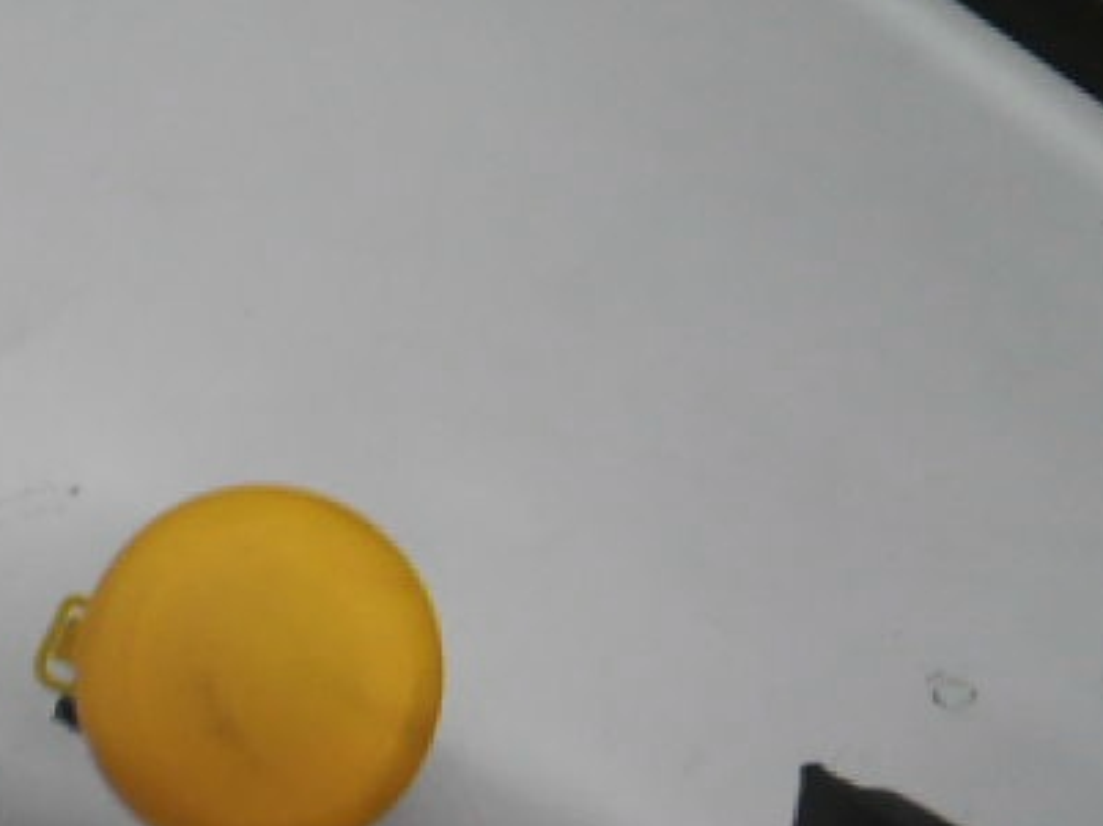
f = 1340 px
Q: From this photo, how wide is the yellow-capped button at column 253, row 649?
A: Measured across, the yellow-capped button at column 253, row 649 comes to 39 millimetres.
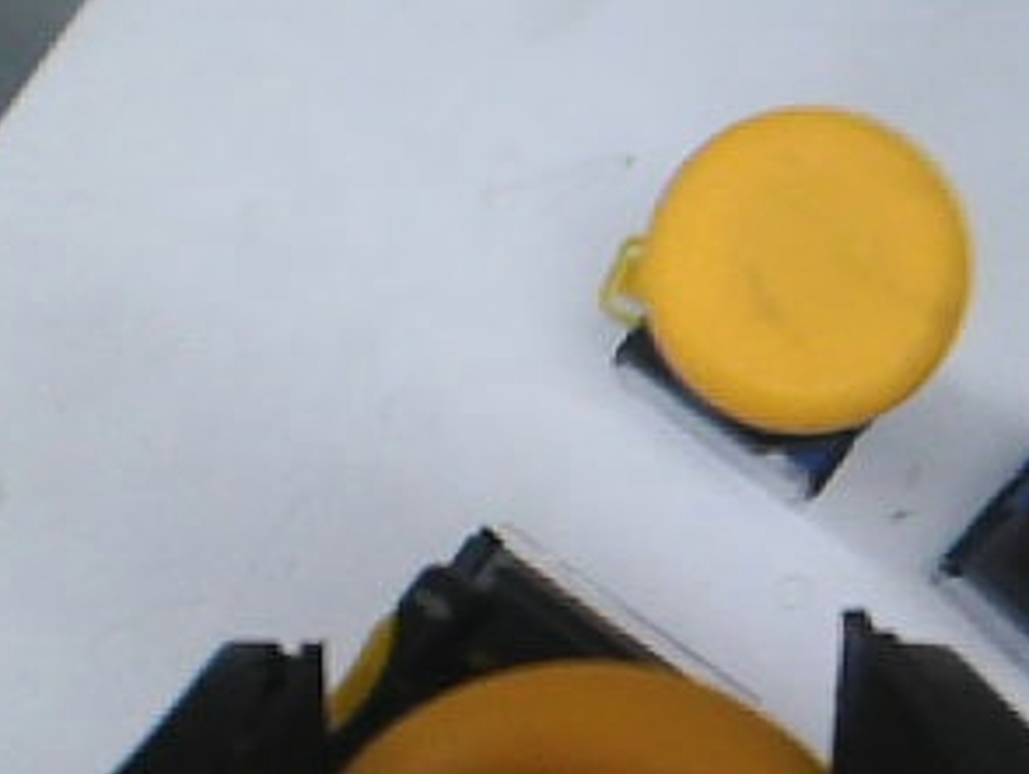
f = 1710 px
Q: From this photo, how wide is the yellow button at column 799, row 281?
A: Measured across, the yellow button at column 799, row 281 comes to 38 millimetres.
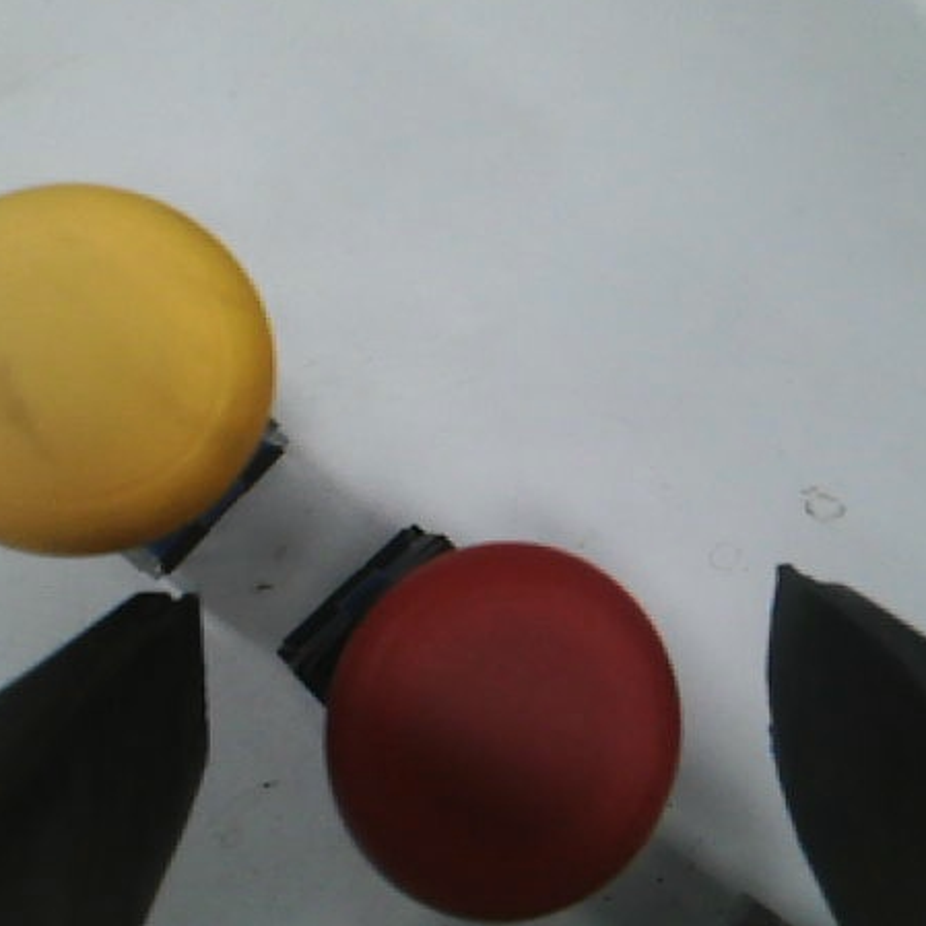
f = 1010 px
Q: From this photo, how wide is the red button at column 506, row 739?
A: Measured across, the red button at column 506, row 739 comes to 38 millimetres.
